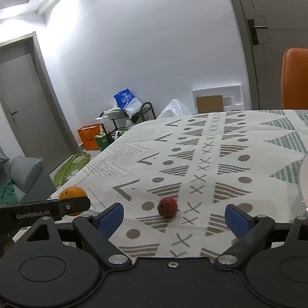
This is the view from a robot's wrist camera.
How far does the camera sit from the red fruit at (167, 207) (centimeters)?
The red fruit at (167, 207) sits about 21.5 cm away.
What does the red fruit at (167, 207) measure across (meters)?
I'd say 0.025 m.
